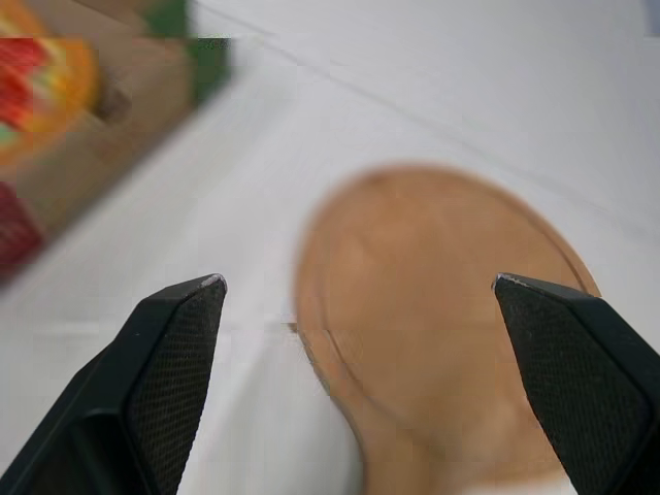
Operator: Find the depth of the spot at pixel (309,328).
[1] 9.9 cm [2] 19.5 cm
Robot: 2
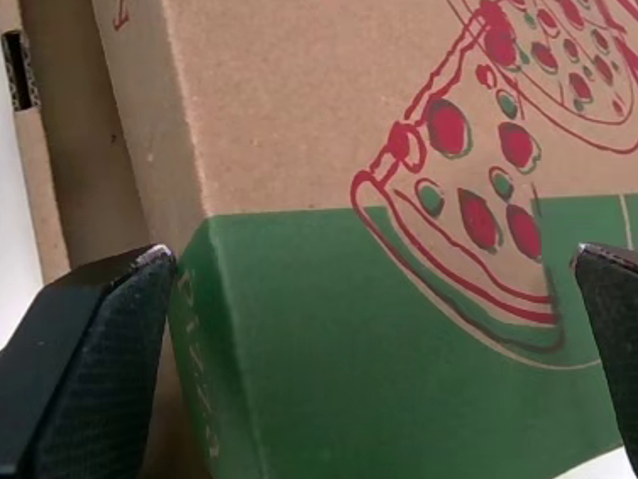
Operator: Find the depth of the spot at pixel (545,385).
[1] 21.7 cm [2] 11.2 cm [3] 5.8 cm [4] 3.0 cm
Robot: 2
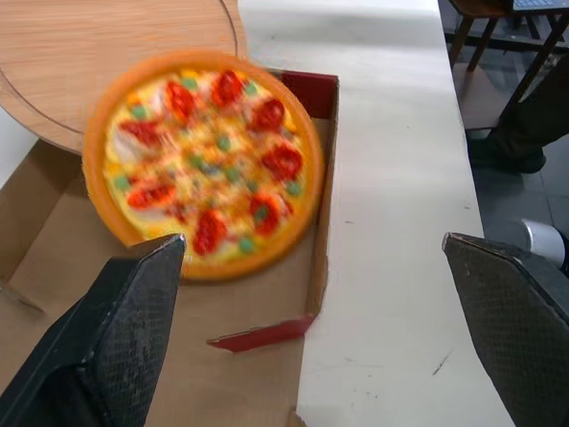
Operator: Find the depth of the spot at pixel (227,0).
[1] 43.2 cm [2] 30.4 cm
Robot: 2
